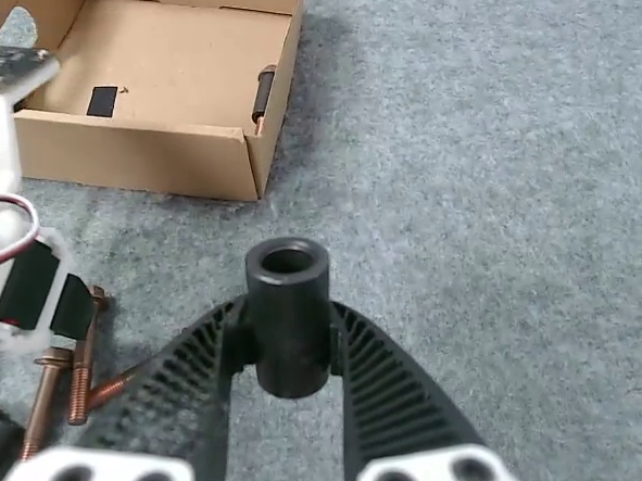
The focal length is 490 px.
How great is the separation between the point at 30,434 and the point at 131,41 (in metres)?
0.283

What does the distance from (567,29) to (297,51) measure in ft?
0.689

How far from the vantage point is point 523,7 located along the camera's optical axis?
1.284 feet

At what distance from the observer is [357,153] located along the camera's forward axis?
338 millimetres

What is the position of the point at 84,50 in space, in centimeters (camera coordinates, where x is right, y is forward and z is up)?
(-18.2, 37.9, 14.6)

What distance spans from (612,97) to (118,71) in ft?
1.188

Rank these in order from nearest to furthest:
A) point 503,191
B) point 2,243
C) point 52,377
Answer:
point 2,243 → point 52,377 → point 503,191

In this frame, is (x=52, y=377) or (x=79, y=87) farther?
(x=79, y=87)

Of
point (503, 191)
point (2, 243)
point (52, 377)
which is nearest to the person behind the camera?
point (2, 243)

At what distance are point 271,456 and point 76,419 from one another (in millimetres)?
102

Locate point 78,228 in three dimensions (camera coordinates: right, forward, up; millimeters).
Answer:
(-156, 319, 8)

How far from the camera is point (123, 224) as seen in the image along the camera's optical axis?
31.9cm

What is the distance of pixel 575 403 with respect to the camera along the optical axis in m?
0.271

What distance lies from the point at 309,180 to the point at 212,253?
3.15 inches

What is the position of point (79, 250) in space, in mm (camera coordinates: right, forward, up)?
(-153, 314, -6)

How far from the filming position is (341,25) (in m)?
0.390

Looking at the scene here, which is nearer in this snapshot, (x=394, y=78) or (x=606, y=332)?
(x=606, y=332)

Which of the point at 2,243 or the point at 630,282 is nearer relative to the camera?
the point at 2,243

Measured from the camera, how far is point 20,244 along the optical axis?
0.185 meters

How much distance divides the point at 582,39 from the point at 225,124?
0.917 ft

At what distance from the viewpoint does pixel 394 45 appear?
37.7 centimetres

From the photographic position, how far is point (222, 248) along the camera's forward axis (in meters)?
0.309

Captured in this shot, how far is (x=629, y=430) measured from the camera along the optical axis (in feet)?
0.869
